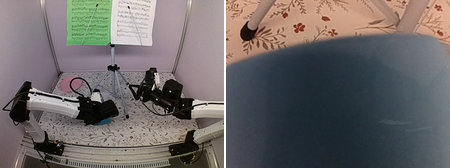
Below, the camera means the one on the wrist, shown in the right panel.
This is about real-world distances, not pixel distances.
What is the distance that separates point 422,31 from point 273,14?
218 mm

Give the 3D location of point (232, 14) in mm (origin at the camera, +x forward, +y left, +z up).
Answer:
(280, 155, 102)

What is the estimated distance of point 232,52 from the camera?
0.252 meters

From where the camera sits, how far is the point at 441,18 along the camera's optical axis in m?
0.318

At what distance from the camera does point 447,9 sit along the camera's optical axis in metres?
0.329

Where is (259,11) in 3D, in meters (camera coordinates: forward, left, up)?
(0.215, 0.085, 0.078)

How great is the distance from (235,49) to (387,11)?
0.192 meters

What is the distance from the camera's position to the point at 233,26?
0.270 meters

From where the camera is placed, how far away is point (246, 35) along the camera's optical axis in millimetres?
249

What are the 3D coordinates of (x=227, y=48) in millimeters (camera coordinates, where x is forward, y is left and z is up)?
(254, 144, 46)

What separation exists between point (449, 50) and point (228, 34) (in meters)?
0.265

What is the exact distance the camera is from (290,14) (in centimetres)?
28.7

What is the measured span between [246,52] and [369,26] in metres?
0.169

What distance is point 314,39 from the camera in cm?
27.3

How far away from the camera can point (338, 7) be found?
301 millimetres

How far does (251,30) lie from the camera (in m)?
0.242
